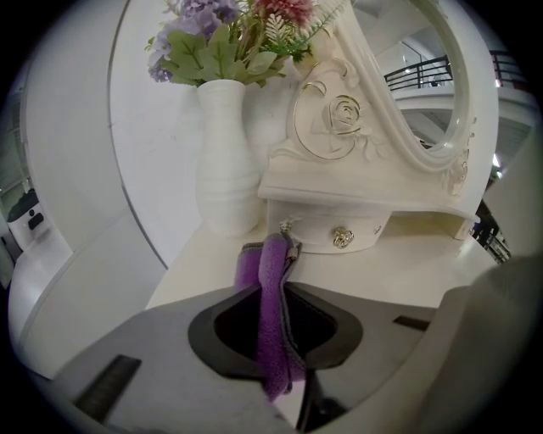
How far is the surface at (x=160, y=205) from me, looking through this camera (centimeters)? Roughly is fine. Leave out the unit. 32
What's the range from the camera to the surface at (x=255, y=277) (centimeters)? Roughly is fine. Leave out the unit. 11
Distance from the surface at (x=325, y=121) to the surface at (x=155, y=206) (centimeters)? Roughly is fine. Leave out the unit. 49
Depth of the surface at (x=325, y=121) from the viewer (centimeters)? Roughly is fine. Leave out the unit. 17
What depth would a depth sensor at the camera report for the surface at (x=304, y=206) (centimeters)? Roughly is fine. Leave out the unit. 13
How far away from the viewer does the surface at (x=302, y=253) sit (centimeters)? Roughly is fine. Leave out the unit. 17
